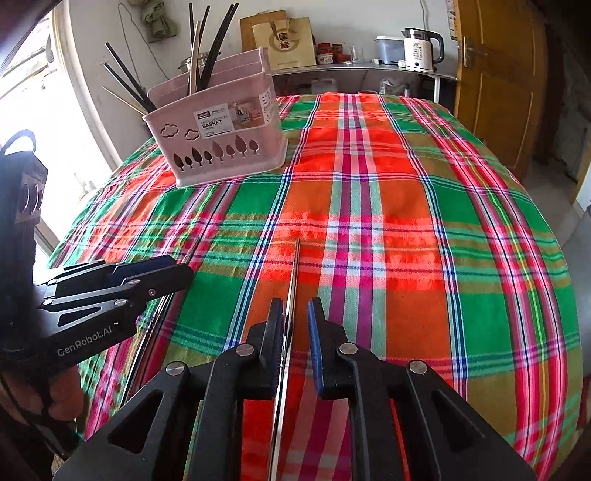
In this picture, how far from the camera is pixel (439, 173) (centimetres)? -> 19.0 cm.
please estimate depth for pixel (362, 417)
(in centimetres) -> 4.6 cm.
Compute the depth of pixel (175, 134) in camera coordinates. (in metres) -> 0.205 m.
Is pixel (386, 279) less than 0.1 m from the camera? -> No.
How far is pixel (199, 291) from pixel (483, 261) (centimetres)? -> 21.2 cm.
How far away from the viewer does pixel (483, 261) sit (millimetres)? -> 124 mm.
